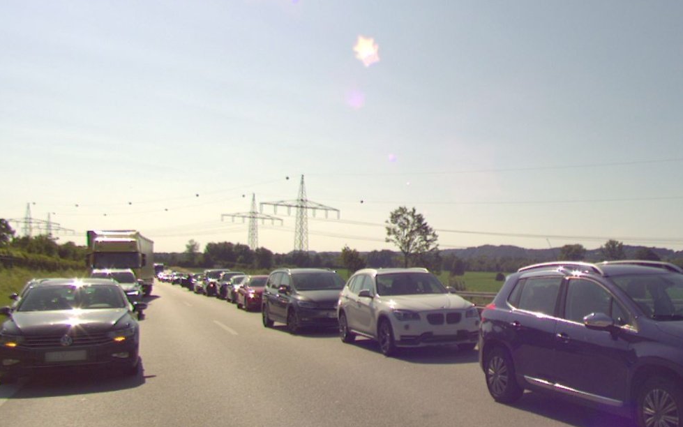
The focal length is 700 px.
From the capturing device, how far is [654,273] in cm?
631

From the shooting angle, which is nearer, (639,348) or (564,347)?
(639,348)

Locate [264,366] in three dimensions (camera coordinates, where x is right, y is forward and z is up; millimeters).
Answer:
(-1241, 11821, -2485)

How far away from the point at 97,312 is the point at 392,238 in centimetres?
6382

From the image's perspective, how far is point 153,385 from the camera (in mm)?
9965

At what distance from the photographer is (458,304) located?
12255mm

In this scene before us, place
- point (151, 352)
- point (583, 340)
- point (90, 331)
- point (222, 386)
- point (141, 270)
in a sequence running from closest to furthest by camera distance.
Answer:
point (583, 340) → point (222, 386) → point (90, 331) → point (151, 352) → point (141, 270)

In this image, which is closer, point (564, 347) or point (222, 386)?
point (564, 347)

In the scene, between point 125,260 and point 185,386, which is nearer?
point 185,386

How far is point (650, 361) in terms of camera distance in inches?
209

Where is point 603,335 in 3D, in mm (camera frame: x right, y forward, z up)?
(2362, 5963, -1070)

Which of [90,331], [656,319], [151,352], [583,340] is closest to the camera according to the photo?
[656,319]

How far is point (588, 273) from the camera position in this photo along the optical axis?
249 inches

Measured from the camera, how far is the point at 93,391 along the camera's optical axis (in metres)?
9.66

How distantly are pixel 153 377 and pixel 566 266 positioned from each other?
681 cm

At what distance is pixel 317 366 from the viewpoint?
11.5m

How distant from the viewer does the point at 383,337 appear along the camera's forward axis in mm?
12451

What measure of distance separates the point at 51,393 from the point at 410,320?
17.7ft

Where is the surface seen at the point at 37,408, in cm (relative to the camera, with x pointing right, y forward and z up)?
(-338, 841, -216)

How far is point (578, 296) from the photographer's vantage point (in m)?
6.52

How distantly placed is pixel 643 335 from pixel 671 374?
1.27 feet

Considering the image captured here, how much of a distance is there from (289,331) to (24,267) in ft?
186

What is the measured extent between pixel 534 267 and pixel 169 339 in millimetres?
12330
